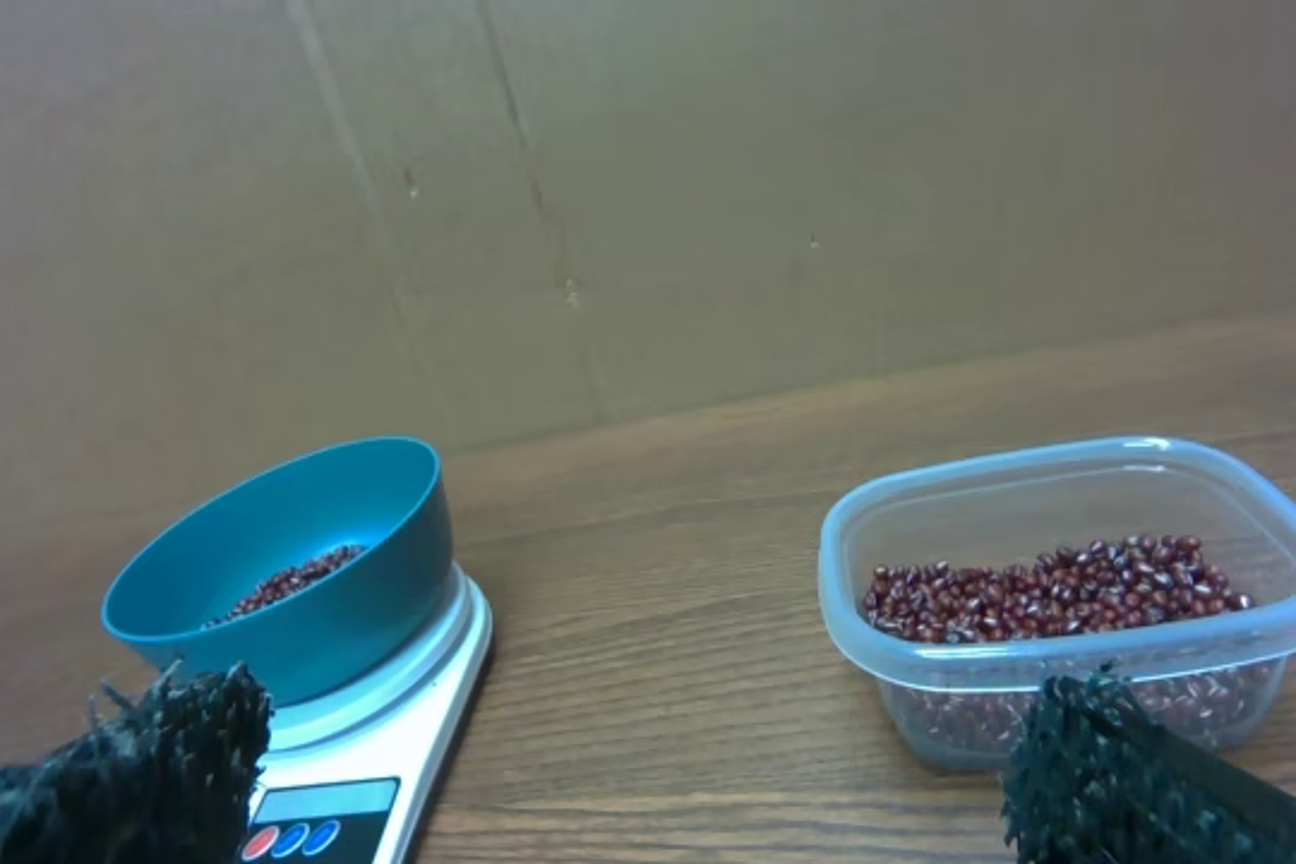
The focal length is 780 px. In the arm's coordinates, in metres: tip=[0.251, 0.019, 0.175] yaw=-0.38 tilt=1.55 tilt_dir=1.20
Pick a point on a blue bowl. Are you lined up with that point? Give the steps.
Blue bowl: pixel (356, 493)
Where the gripper would land, going straight down: below the picture
Error right in the picture ≈ -0.213 m
Error up in the picture ≈ 0.331 m
Picture right, in the arm's axes = (cos(yaw), sin(yaw)) = (cos(-0.38), sin(-0.38)) = (0.929, -0.371)
Picture up, in the arm's axes = (-sin(yaw), cos(yaw)) = (0.371, 0.929)
Move = error right · picture right + error up · picture up = -0.213 · (0.929, -0.371) + 0.331 · (0.371, 0.929) = (-0.075, 0.387) m
Goal = tip + move = (0.251, 0.019) + (-0.075, 0.387) = (0.176, 0.406) m
Distance to move = √((-0.075)² + 0.387²) = 0.394 m
Lined up (within 0.02 m)? 0.394 ≥ 0.02, so no
